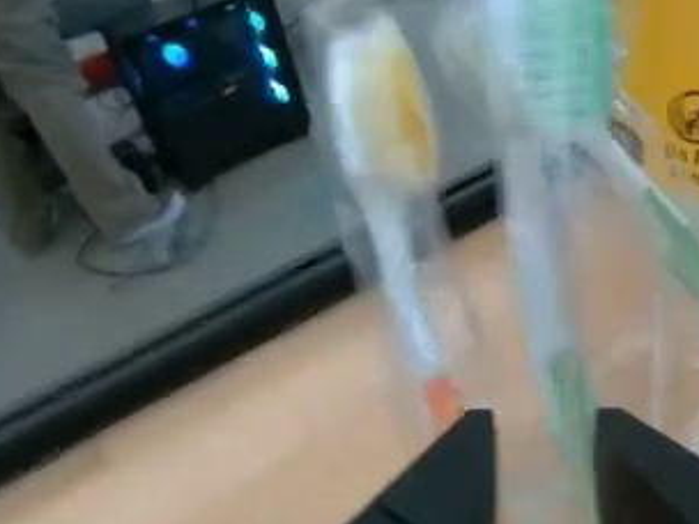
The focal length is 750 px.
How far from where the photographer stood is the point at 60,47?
1970 millimetres

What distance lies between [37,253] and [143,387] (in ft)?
7.18

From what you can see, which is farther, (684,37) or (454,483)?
(684,37)

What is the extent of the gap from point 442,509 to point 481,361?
8.71 inches

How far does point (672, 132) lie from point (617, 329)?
3.35 inches

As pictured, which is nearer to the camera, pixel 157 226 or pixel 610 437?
pixel 610 437

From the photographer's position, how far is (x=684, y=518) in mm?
66

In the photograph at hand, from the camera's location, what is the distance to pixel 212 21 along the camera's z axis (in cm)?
230.5

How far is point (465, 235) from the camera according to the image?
0.36 metres

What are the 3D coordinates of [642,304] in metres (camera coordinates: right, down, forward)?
(0.118, 0.017, 0.286)

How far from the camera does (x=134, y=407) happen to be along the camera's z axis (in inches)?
12.45

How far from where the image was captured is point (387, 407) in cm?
28.2

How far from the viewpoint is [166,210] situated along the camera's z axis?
2.31 meters

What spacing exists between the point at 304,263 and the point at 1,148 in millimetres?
1987

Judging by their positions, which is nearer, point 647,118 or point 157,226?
point 647,118

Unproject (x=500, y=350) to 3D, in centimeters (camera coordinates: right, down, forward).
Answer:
(6.0, 3.5, 29.0)

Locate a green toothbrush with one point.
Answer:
(566, 33)

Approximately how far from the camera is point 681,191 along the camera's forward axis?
0.990ft
